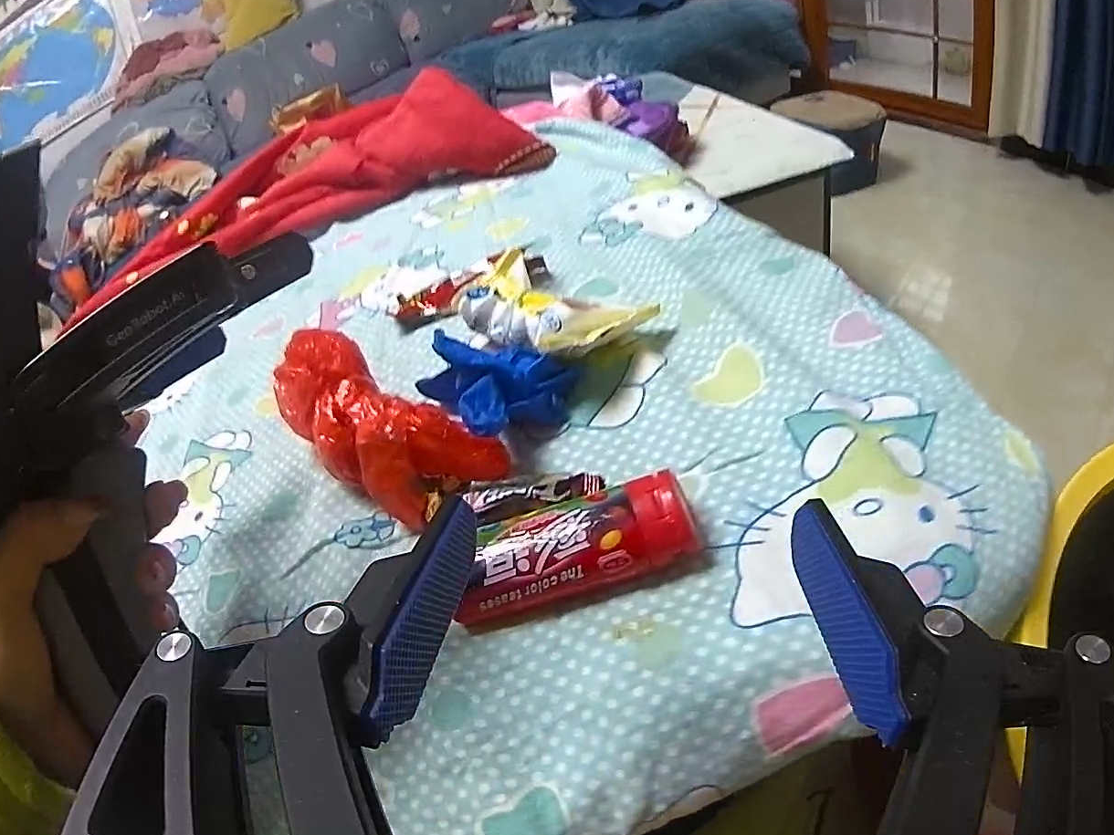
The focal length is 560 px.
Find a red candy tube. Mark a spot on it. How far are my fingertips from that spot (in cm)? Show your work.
Where the fingertips would meet: at (639, 522), depth ≈ 12.9 cm
Red candy tube: at (590, 544), depth ≈ 18.2 cm
Ahead = object depth - fingertip depth = 18.2 - 12.9 = 5.3 cm
Right of the fingertips ≈ -1.6 cm
Down from the fingertips ≈ 2.3 cm
Straight-line distance = √(ahead² + right² + down²) = √(5.3² + (-1.6)² + 2.3²) = 6.0 cm
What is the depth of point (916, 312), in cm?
109.7
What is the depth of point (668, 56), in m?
1.51
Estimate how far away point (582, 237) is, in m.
0.39
